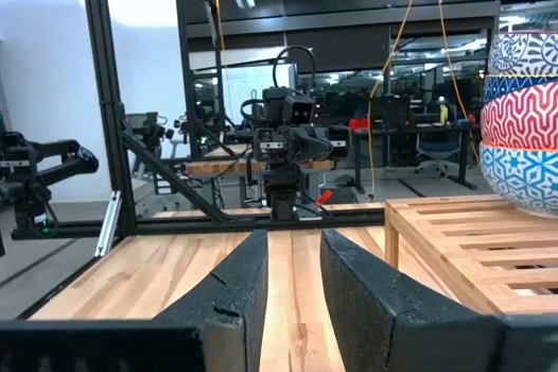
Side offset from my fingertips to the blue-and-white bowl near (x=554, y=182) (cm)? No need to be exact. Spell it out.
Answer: right: nineteen centimetres
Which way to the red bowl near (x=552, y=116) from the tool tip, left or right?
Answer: right
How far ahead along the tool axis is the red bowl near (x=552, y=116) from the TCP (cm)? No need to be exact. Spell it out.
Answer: fourteen centimetres
